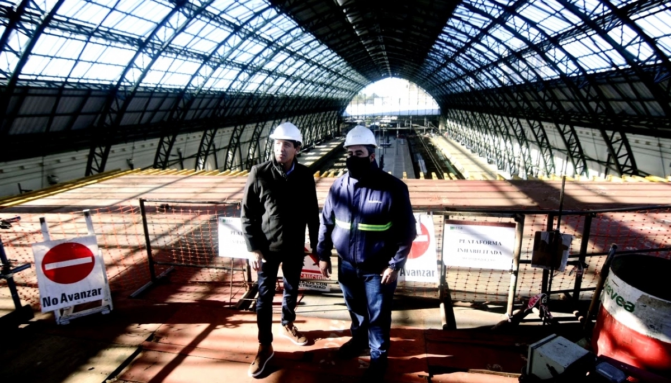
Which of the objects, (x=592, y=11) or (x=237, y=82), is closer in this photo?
(x=592, y=11)

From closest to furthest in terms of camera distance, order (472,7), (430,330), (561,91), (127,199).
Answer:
(430,330) < (127,199) < (472,7) < (561,91)

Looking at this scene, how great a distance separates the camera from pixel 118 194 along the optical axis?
8.15 metres

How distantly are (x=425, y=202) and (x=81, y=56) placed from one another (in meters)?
14.8

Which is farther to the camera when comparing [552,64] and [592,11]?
[552,64]

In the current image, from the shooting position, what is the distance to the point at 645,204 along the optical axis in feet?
20.5

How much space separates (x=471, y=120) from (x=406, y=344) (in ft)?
152

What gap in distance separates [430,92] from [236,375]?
64850 mm

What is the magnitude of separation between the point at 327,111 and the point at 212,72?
139 ft

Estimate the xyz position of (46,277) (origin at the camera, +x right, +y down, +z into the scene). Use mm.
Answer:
(-2992, 886, 3590)

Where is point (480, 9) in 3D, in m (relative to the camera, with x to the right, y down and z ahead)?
(6.63, -8.33, 15.83)

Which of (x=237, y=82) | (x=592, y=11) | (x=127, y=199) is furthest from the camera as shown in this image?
(x=237, y=82)

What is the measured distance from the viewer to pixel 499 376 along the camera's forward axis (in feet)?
9.73

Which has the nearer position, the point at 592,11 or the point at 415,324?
the point at 415,324

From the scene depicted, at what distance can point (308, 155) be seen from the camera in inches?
1734

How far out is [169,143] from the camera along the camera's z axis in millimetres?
23469

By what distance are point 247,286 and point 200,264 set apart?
3.86 feet

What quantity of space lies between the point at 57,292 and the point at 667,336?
214 inches

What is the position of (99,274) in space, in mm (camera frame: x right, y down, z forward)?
(-2618, 917, 3840)

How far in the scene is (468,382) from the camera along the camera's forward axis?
9.59ft

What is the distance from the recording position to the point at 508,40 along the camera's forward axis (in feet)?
64.5

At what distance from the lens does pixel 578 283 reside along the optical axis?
385 cm

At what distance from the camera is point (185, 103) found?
23328 mm
